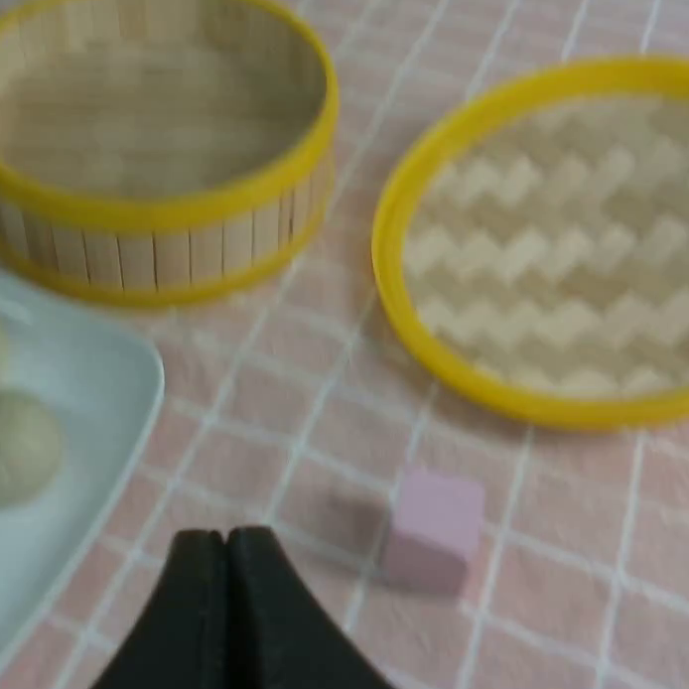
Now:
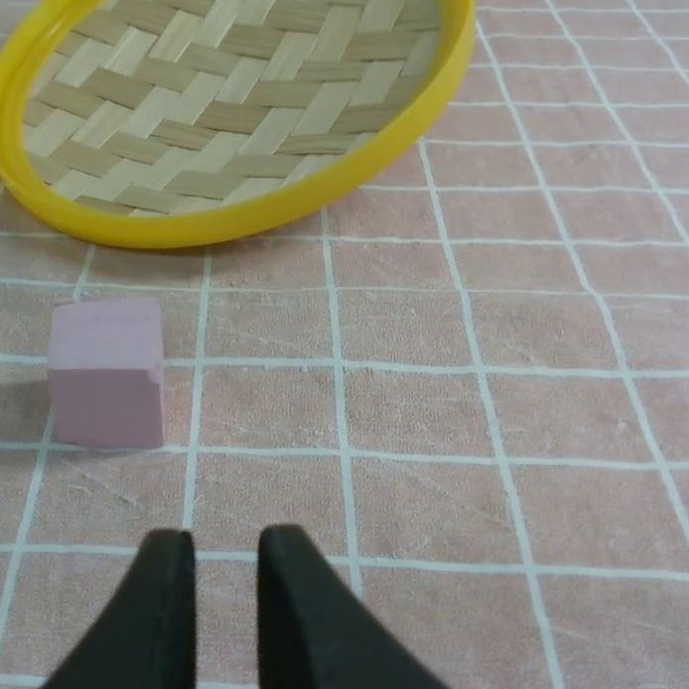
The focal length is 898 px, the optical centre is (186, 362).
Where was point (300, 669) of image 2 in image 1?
on the gripper
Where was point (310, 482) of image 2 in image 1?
[562, 674]
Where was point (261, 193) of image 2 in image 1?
[600, 392]
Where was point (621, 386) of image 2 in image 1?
out of view
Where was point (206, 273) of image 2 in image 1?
[527, 442]
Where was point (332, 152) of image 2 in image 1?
[670, 371]
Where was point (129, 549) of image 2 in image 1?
[414, 677]
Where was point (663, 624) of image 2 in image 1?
out of view
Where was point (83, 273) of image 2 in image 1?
[425, 407]
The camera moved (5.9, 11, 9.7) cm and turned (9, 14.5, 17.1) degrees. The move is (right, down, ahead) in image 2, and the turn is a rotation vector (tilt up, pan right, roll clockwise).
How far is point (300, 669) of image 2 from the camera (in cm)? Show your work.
In image 1: it moves with the camera, so can't triangulate
Depth ≈ 8.4 cm
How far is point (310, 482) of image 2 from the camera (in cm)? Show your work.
In image 1: (562, 674)
Lens distortion: small
With the camera's turn undone = (562, 674) rotated by (-9, -14.5, -17.1) degrees = (423, 715)
Disparity in y = 715 - 482 = 233 px
Pixels from centre = 715 - 362 = 353 px
Depth = (focal length · move down - pixels from centre · move ahead) / disparity = (898 · 11 - 353 · 9.7) / 233 = (9878 - 3424.1) / 233 = 6453.9 / 233 = 27.7 cm
